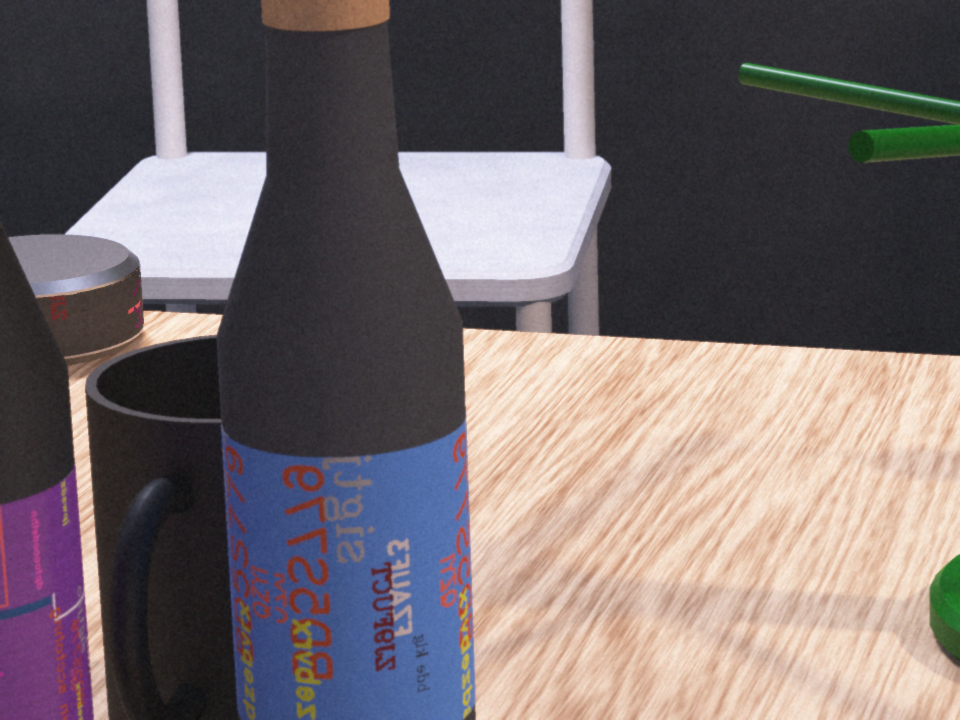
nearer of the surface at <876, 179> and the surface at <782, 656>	The surface at <782, 656>.
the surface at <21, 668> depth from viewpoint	69.8 cm.
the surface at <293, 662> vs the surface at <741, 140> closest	The surface at <293, 662>.
